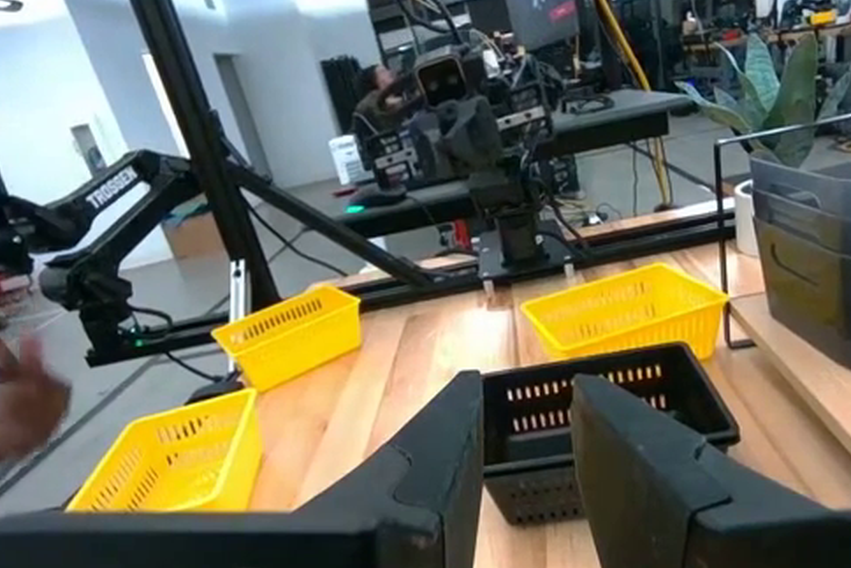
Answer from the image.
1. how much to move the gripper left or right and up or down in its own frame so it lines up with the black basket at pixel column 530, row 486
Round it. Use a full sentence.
The alignment correction needed for the black basket at pixel column 530, row 486 in the end effector's frame is 0.02 m right and 0.18 m down.
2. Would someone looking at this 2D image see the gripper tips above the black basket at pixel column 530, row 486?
Yes.
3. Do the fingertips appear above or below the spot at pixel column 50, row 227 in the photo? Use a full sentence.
In the photo, the fingertips are below the spot at pixel column 50, row 227.
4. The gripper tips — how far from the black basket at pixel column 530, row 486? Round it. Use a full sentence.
Distance from the claw tips to the black basket at pixel column 530, row 486 is estimated at 0.26 m.
